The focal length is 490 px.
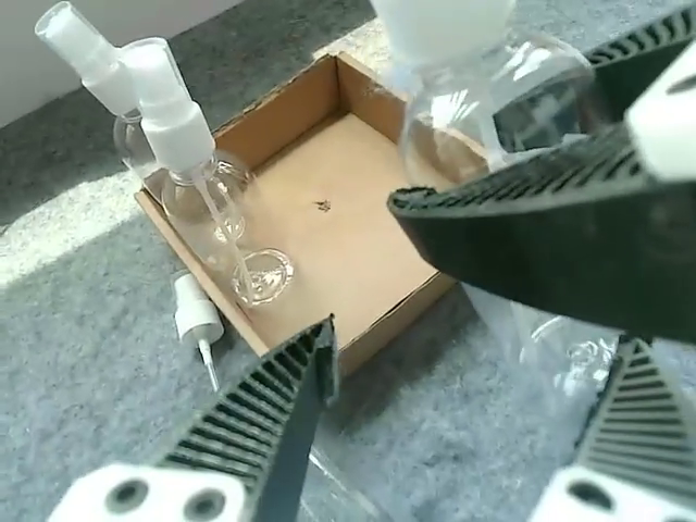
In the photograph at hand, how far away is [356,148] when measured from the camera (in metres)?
0.319

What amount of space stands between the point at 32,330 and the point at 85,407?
0.219ft

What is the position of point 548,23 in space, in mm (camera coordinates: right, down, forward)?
(144, -170, 352)

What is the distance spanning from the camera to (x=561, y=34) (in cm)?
34.4

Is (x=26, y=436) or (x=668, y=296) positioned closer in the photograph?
(x=668, y=296)

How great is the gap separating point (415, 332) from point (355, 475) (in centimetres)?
7.5

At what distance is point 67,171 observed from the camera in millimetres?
353

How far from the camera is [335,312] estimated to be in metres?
0.266

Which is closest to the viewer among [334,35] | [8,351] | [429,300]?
[429,300]

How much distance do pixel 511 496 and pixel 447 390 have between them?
0.052 m

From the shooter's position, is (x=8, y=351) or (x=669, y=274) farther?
(x=8, y=351)

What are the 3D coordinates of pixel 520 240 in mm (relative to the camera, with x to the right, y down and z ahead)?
(31, -4, 88)

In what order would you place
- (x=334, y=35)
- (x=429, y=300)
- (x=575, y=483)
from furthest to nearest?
(x=334, y=35) → (x=429, y=300) → (x=575, y=483)

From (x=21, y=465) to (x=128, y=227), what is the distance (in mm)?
146

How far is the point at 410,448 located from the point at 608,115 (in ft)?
0.560

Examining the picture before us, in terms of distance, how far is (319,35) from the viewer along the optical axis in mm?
384

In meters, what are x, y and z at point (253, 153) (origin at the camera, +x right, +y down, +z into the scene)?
(-0.060, -0.069, 0.318)

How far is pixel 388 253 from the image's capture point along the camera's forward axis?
0.278 meters

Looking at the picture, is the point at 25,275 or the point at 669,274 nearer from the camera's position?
the point at 669,274

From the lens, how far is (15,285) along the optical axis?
30.9 cm

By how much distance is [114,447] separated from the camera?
9.79 inches

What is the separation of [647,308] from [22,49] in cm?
43.0

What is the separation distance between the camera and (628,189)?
0.071 m
